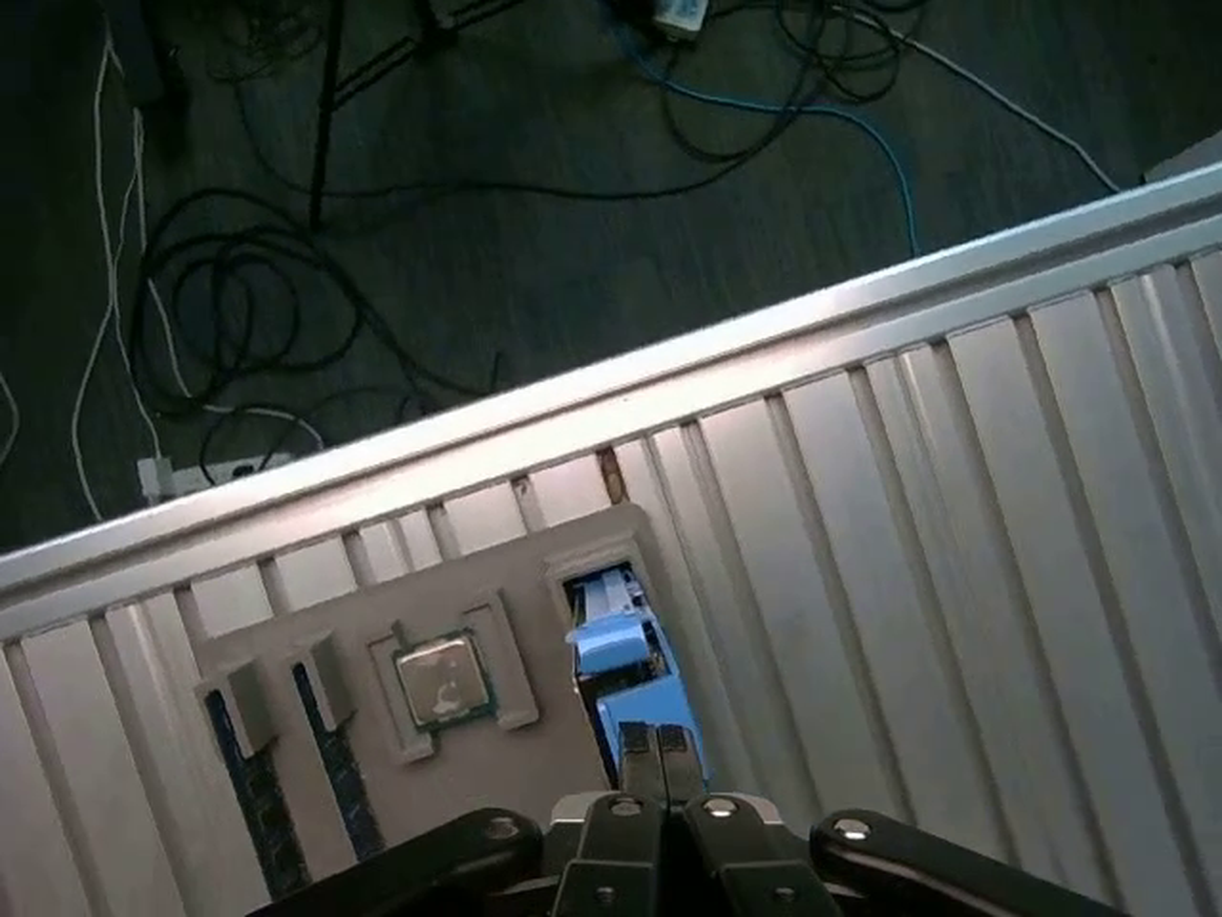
The span of the square silver chip located at (445, 677) from edge to edge is 3.4 cm.
When the disk located at (615, 646) and the square silver chip located at (445, 677) are compared by camera distance, the farther is the square silver chip.
The estimated distance from the grey tray located at (487, 583) to the ribbed metal bench located at (915, 480) is 19.8 cm.
The grey tray located at (487, 583) appears at a camera distance of 33.0 cm.
